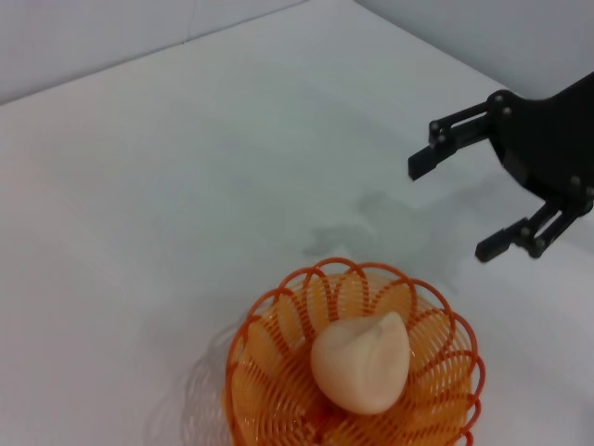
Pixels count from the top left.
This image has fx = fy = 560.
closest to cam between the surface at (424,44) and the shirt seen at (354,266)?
no shirt in view

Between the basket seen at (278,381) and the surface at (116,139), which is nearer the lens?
basket seen at (278,381)

